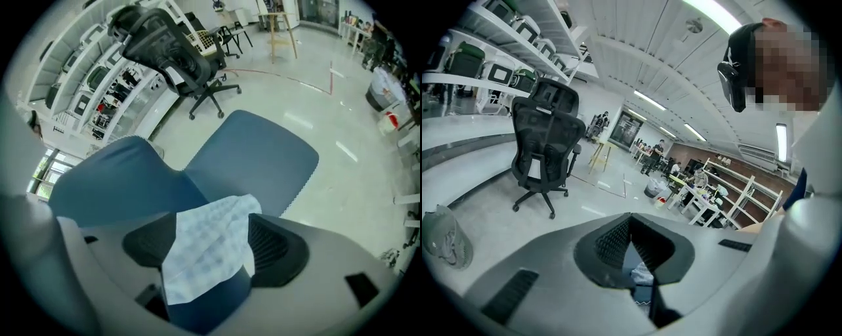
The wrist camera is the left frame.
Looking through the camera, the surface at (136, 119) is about 1498 millimetres away.
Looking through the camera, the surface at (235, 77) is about 1056 millimetres away.
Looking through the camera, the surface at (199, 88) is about 670 millimetres away.
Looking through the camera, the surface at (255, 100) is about 839 millimetres away.
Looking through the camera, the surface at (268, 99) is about 780 millimetres away.
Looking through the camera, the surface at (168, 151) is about 1195 millimetres away.
